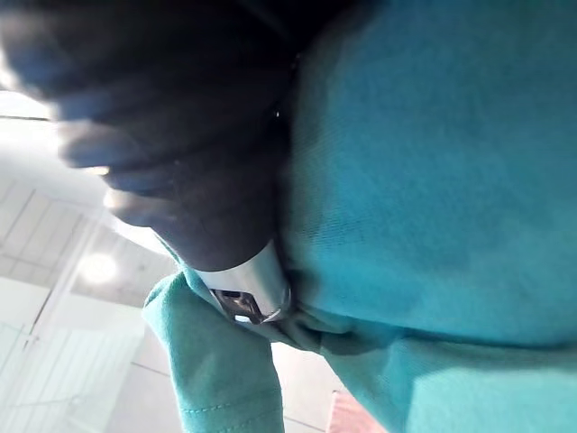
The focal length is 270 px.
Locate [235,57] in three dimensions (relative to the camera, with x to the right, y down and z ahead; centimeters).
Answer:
(-1.2, -4.6, 7.3)

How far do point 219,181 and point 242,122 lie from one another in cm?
1.6

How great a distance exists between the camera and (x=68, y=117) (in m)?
0.060

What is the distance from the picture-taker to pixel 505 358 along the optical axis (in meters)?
0.067

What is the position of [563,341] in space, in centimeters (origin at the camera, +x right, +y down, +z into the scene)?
(6.7, 2.7, 6.2)

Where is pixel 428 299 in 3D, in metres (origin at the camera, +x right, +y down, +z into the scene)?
(0.042, 0.021, 0.077)

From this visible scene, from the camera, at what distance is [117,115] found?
59 mm

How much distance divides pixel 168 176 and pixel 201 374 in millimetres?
78

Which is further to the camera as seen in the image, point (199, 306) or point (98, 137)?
point (199, 306)

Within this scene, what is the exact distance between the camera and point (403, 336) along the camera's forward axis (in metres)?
0.082

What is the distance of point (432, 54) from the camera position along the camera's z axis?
65 millimetres

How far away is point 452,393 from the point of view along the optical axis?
0.074 m

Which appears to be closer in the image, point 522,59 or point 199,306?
point 522,59

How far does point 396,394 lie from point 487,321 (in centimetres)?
3.7

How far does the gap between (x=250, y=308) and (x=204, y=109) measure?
0.058m

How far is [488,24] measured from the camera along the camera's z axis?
6.7cm

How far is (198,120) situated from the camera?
0.062 m

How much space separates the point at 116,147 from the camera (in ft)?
0.204

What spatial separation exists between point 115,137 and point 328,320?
8.4 cm

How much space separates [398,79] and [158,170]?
0.065 m

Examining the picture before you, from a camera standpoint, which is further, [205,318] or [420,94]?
[205,318]
